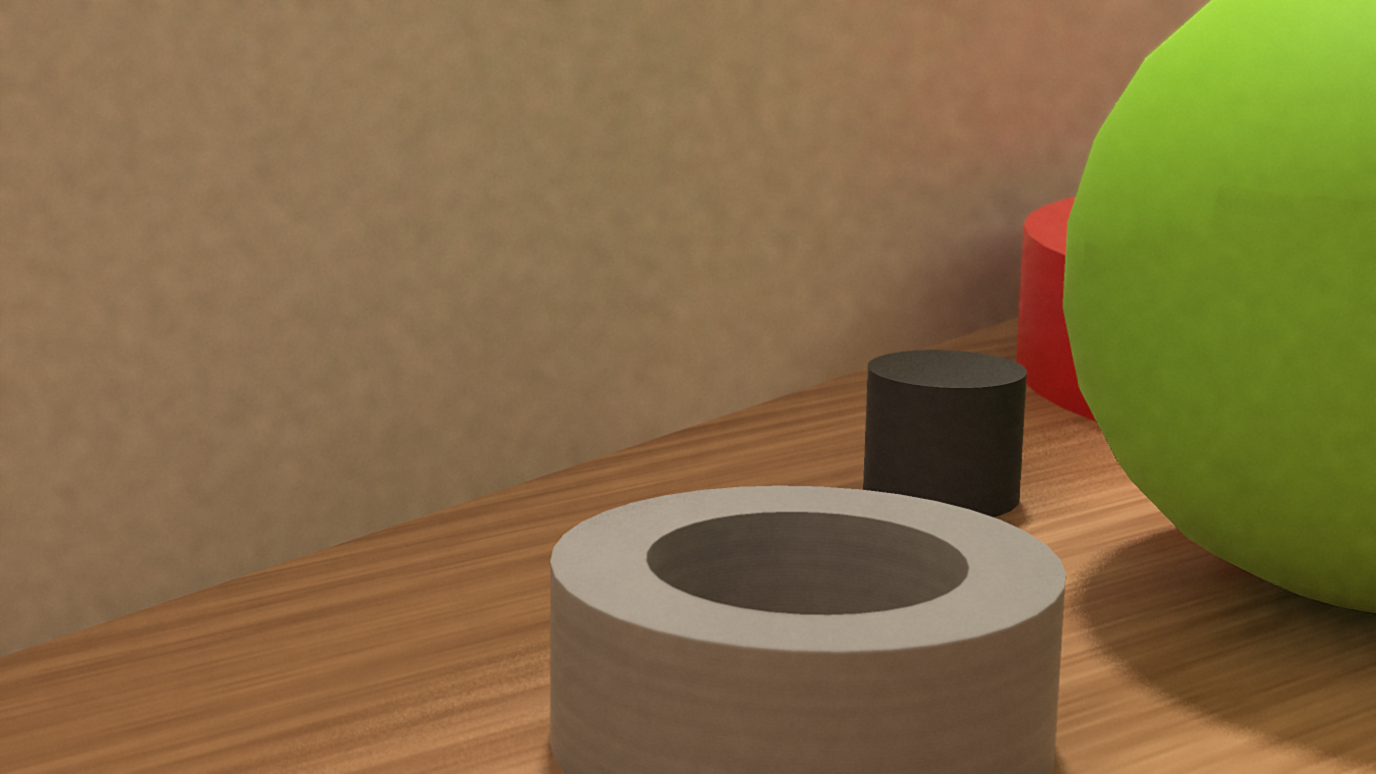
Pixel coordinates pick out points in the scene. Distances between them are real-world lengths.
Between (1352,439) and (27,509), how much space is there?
142mm

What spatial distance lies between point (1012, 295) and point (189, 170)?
0.20m

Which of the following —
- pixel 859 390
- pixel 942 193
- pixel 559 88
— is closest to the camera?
pixel 559 88

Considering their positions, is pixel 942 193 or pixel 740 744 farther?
pixel 942 193

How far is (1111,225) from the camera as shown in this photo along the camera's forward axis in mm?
263

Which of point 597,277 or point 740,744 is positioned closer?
point 740,744

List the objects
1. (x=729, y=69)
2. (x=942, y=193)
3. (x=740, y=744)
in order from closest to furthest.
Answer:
1. (x=740, y=744)
2. (x=729, y=69)
3. (x=942, y=193)

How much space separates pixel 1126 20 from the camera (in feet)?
1.46

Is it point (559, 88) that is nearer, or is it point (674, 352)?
point (559, 88)

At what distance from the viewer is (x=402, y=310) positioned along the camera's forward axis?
0.975ft

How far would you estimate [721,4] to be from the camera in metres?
0.34

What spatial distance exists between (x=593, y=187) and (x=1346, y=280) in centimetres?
11.8

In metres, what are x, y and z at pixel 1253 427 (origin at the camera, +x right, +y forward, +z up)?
(0.060, 0.249, -0.004)

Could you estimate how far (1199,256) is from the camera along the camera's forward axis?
24.9 cm

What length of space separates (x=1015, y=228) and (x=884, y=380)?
0.402 ft

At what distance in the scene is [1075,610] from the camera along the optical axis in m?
0.28

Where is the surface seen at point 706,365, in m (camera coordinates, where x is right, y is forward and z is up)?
(0.003, 0.353, 0.003)

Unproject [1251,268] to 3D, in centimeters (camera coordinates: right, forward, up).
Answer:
(5.9, 24.5, 1.2)

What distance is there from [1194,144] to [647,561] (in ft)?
0.25

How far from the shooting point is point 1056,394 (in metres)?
0.37

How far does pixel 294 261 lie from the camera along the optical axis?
28.1 cm

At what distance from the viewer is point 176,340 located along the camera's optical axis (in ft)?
0.88

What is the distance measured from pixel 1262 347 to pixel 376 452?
0.372 ft
